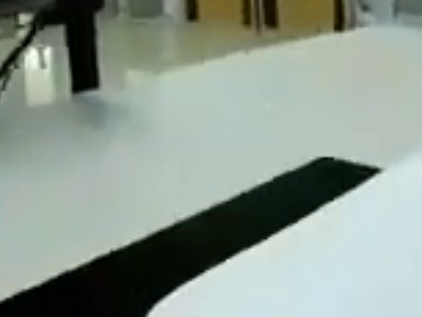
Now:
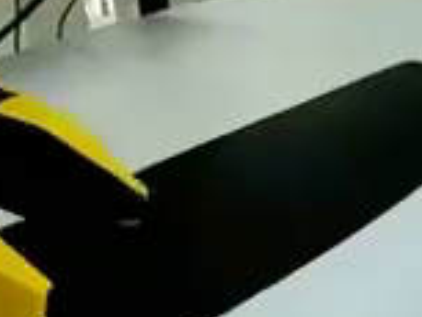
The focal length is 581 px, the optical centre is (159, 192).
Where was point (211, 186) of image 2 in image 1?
[121, 292]
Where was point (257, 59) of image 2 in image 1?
[177, 152]
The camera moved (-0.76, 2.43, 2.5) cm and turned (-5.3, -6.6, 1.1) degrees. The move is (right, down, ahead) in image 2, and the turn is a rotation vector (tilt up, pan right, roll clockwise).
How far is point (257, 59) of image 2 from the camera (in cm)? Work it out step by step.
In image 1: (177, 152)
Lens distortion: too large to triangulate
Depth ≈ 40.9 cm
